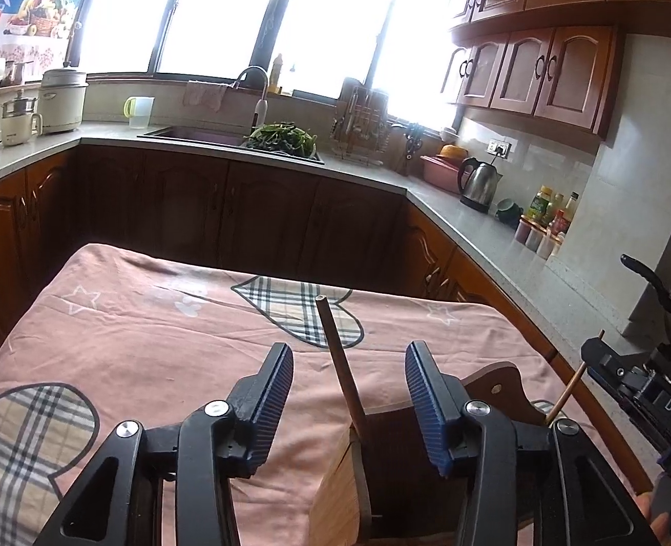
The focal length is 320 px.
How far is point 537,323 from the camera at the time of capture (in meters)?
0.54

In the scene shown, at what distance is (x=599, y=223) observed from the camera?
0.67 m

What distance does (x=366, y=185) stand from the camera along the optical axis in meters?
1.22

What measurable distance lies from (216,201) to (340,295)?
0.87 metres

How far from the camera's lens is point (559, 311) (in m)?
0.56

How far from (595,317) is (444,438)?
2.719ft

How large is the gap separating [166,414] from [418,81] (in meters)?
2.10

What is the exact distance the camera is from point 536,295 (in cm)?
61.1

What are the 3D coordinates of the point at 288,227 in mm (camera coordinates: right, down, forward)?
(-193, -185, 1272)

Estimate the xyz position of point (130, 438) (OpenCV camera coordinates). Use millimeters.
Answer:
(-56, 45, 64)

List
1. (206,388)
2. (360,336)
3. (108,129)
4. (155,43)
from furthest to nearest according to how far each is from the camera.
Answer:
1. (155,43)
2. (108,129)
3. (360,336)
4. (206,388)

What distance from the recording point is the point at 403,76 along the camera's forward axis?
1680 mm

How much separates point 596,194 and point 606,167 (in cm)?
9.1

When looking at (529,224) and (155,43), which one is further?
(155,43)

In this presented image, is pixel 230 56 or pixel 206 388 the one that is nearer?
pixel 206 388

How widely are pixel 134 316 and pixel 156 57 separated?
1.88 metres

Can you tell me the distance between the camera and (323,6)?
1.40m

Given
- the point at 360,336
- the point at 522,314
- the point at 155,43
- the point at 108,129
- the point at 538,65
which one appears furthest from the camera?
the point at 155,43

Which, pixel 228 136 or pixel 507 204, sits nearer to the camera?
pixel 507 204

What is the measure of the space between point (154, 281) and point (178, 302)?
0.06 metres

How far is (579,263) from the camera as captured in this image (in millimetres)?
734

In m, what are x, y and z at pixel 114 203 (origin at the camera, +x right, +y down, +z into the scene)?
(-0.938, -0.288, 1.082)

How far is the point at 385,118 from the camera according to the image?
1.47 m
